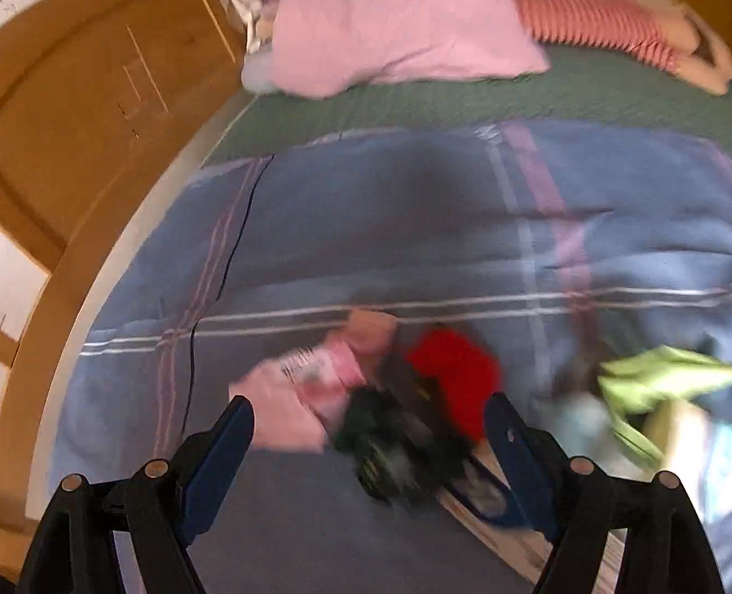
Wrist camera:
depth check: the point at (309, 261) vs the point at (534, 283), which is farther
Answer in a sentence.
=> In terms of distance to the camera, between the point at (309, 261) and the point at (534, 283) the larger belongs to the point at (309, 261).
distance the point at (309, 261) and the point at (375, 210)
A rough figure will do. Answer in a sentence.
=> The distance from the point at (309, 261) to the point at (375, 210) is 8cm.
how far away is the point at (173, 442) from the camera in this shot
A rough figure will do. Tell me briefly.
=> The depth at the point at (173, 442) is 24cm.
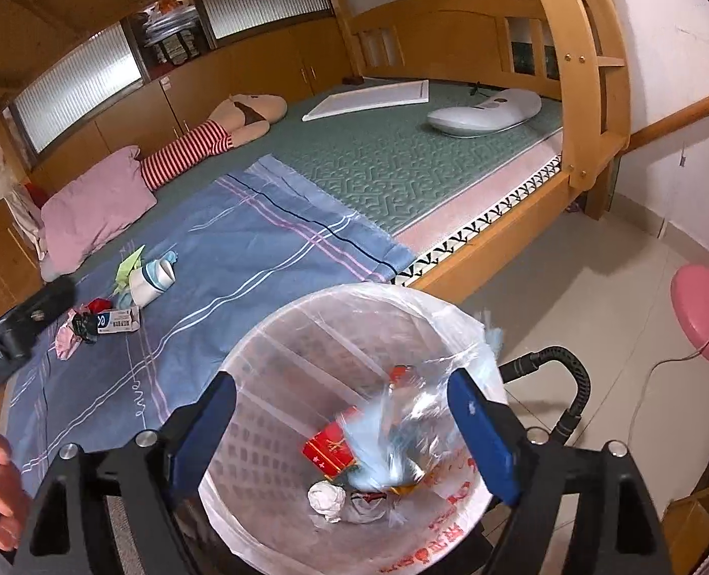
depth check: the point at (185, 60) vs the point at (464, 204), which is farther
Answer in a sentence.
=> In terms of distance to the camera, between the point at (185, 60) and the point at (464, 204) the larger belongs to the point at (185, 60).
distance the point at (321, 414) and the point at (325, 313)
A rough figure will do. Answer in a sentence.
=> The distance from the point at (321, 414) to the point at (325, 313) is 14cm.
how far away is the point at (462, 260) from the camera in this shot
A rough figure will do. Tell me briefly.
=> The depth at the point at (462, 260) is 44cm.
